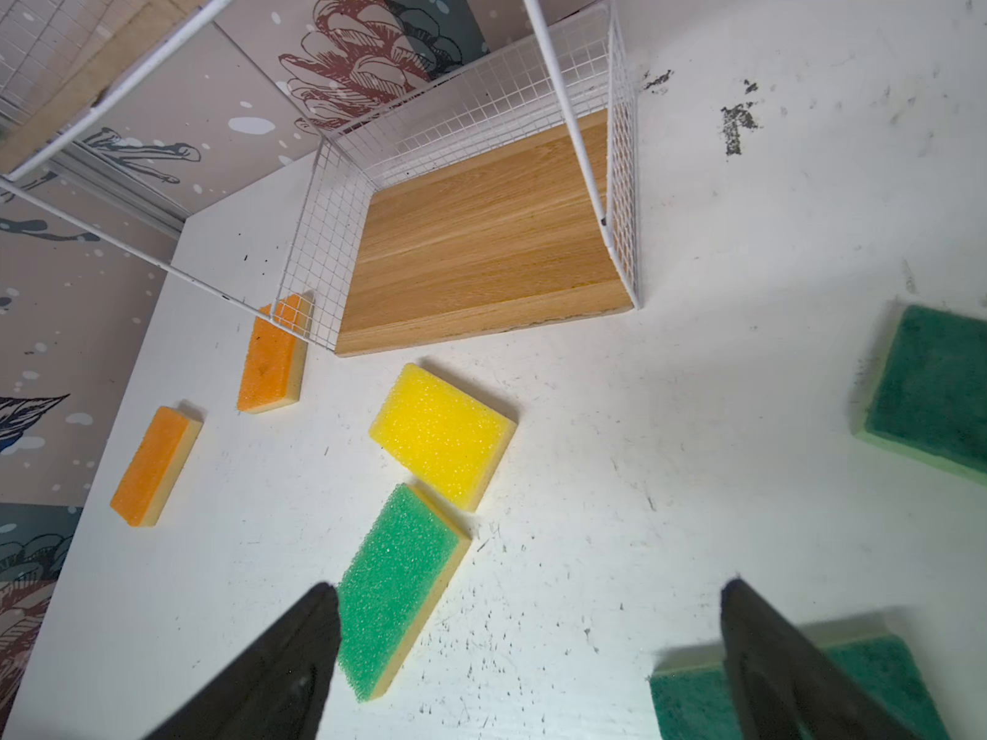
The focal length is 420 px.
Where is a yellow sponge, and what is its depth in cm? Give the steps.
Location: (438, 430)
Edges: (417, 477), (465, 394)
Size in the image = sqrt((465 - 417)^2 + (477 - 394)^2) = 96 px
Physical size: about 6.8 cm
Depth = focal length * physical size / size in the image = 420 * 6.8 / 96 = 29.8 cm
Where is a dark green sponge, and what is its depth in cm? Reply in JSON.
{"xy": [693, 705], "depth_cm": 20.2}
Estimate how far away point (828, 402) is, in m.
0.24
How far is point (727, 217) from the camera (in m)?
0.30
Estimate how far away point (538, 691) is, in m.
0.25
